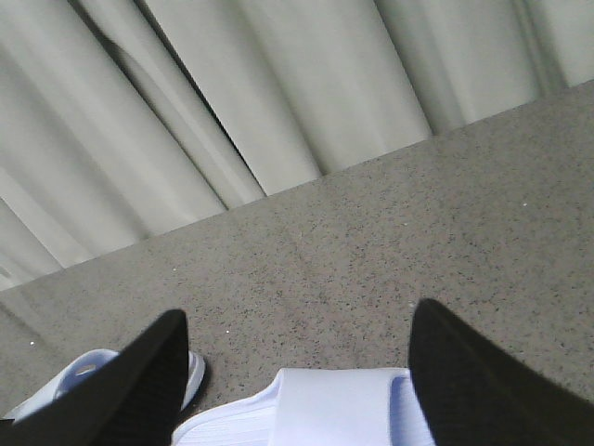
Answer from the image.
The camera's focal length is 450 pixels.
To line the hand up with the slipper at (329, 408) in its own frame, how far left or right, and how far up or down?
Right: 2.0 cm; down: 15.0 cm
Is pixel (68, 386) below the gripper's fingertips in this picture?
Yes
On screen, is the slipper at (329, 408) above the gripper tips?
No
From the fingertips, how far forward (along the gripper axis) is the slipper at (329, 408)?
Around 13.3 cm
